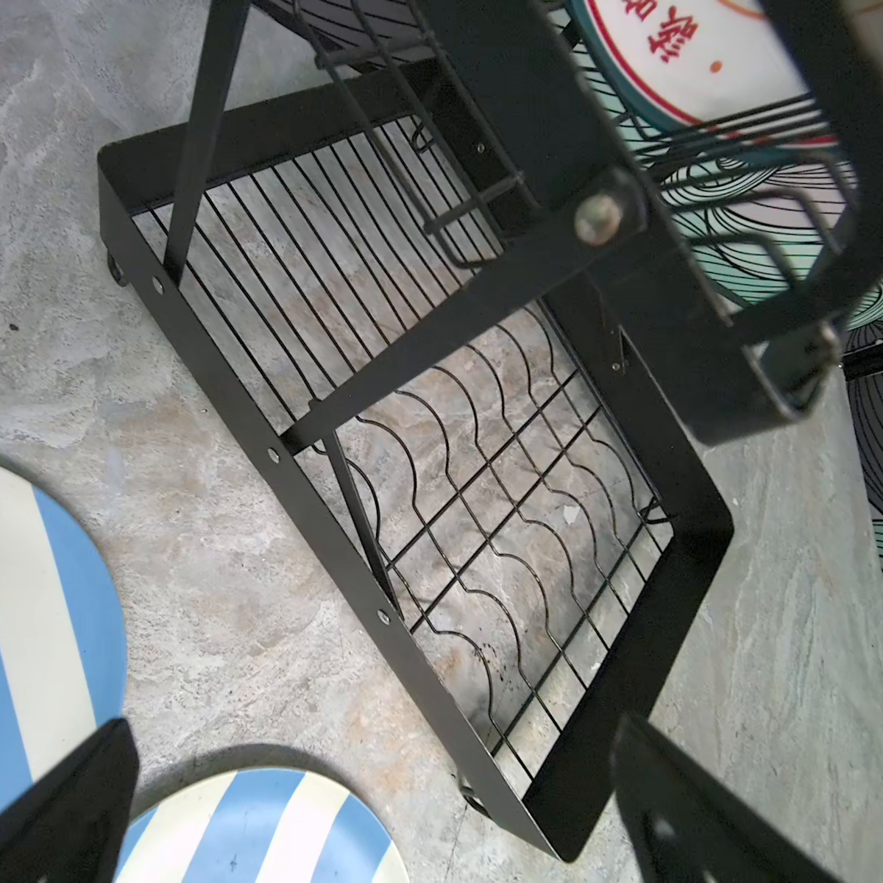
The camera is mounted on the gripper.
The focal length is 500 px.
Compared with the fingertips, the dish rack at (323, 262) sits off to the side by 0.04 meters left.
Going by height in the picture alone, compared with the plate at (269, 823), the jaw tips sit higher.
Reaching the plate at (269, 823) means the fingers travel 0.06 meters left, 0.19 meters down and 0.09 meters forward.
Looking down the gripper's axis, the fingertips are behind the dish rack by 0.29 meters.
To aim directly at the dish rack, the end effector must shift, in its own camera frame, up.
